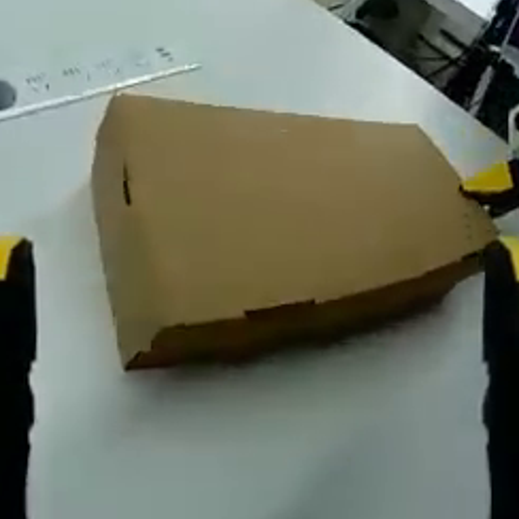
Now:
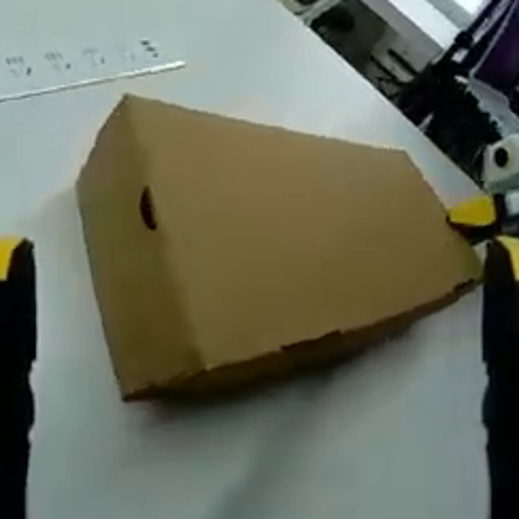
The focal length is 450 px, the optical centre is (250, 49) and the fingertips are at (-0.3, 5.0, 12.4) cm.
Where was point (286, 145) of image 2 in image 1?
[290, 127]
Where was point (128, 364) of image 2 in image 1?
[132, 337]
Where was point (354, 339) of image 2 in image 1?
[344, 308]
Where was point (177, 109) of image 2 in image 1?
[172, 103]
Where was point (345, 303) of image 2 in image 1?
[332, 272]
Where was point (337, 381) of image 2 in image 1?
[344, 351]
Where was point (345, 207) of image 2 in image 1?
[350, 182]
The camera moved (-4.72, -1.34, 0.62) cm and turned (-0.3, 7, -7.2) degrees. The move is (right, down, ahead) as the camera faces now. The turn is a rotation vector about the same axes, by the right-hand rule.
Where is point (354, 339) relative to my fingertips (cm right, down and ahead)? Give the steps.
In image 1: (344, 308)
Lens distortion: too large to triangulate
Depth by eye: about 22.9 cm
Right of the camera: about 6.4 cm
Down from the camera: about 17.8 cm
Offset = (right, down, depth) - fingertips = (6.4, 17.8, 22.9) - (-0.3, 5.0, 12.4) = (6.7, 12.8, 10.5) cm
Between the fingers? no
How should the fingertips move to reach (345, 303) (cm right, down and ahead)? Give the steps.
In image 1: (332, 272)
Lens distortion: noticeable, but triangulation still works here
Without the rotation = (332, 272) rotated by (0.3, -7, 7.2) degrees = (248, 272)
Shift in x = 248 - 345 = -97 px
Pixels from centre = 248 - 250 = -2 px
Depth = (focal length * move right - pixels from centre * move ahead) / shift = (450 * (-4.72) - (-2) * 0.62) / (-97) = (-2124 - (-1.24)) / (-97) = -2122.76 / (-97) = 21.9 cm
Right of the camera: about 5.3 cm
Down from the camera: about 14.2 cm
Offset = (right, down, depth) - fingertips = (5.3, 14.2, 21.9) - (-0.3, 5.0, 12.4) = (5.6, 9.2, 9.5) cm
Between the fingers? no
